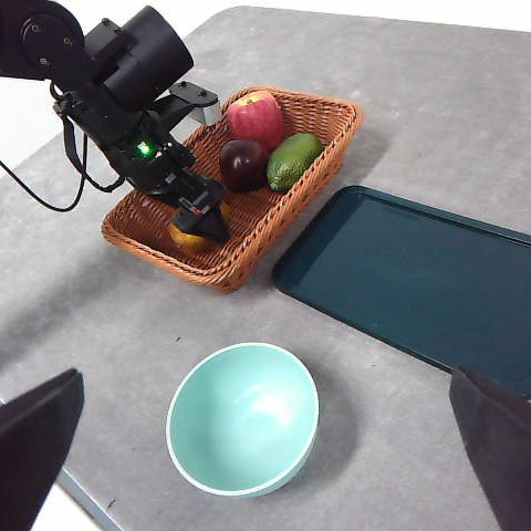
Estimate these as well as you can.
The straight-line distance between the green fruit located at (293, 160) and the table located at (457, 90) is 26.7 centimetres.
Between the teal bowl and the red apple, the nearer to the camera turns out to be the teal bowl.
Seen from the camera, the dark tray lies at a depth of 47.1 centimetres.
